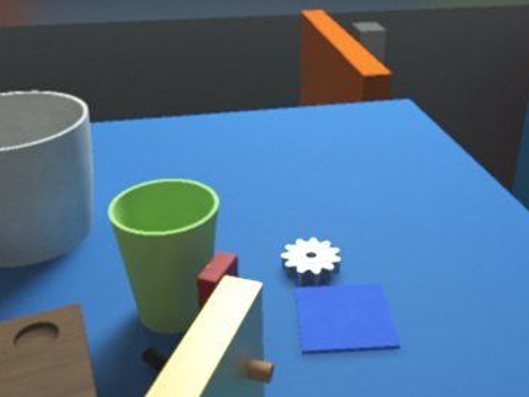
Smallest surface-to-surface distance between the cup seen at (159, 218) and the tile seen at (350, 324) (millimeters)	78
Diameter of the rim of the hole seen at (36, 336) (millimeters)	29
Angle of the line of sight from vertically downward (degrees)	60
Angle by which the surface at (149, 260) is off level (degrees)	83
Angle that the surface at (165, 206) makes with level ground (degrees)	83
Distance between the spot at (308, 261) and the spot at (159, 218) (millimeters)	148
